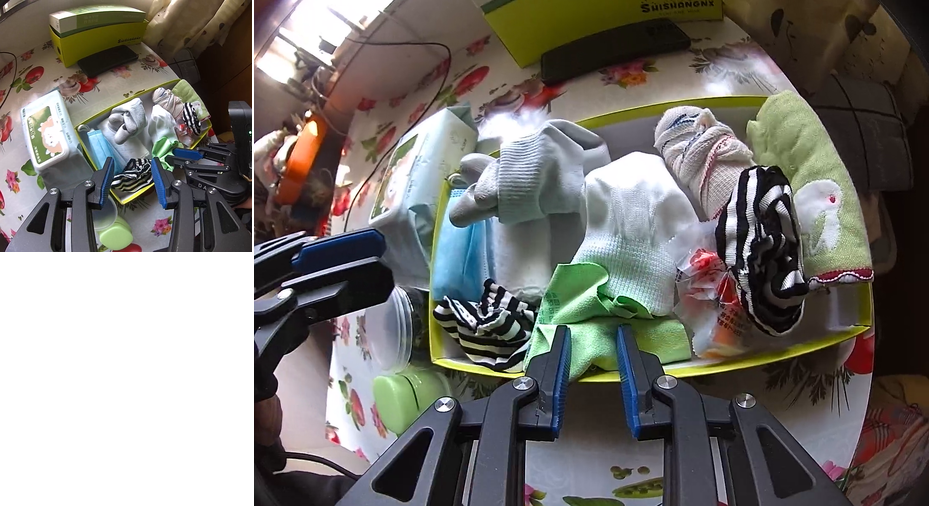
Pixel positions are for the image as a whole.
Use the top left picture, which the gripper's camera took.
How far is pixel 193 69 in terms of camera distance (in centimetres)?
60.0

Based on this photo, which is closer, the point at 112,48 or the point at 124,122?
the point at 124,122

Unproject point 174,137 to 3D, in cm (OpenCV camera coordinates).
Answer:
(9.1, 2.2, 21.3)

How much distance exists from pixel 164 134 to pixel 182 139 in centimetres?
5.6

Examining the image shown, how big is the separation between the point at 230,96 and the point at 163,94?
2.704ft

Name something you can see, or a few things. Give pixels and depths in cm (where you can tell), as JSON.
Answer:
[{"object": "green lidded jar", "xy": [115, 230], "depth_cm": 12.5}, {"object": "shallow yellow-green box", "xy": [125, 201], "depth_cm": 17.1}, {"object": "blue face mask", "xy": [101, 143], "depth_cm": 18.8}, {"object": "cable", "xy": [16, 66]}, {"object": "black phone", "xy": [107, 60], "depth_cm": 28.3}]

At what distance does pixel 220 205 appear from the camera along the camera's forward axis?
0.045 metres

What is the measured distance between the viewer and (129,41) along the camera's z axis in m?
0.318

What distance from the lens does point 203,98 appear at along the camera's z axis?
83.7 centimetres

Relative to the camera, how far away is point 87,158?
181 millimetres

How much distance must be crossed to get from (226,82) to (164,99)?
0.797 meters

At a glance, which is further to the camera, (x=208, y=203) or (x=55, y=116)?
(x=55, y=116)

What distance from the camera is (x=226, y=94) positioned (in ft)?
2.107

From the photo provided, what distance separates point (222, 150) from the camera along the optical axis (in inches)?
6.00

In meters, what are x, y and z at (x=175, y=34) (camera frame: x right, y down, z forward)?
(0.185, -0.357, 0.328)

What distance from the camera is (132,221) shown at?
0.183 m

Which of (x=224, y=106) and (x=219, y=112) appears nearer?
(x=224, y=106)

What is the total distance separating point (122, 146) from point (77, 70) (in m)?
0.227
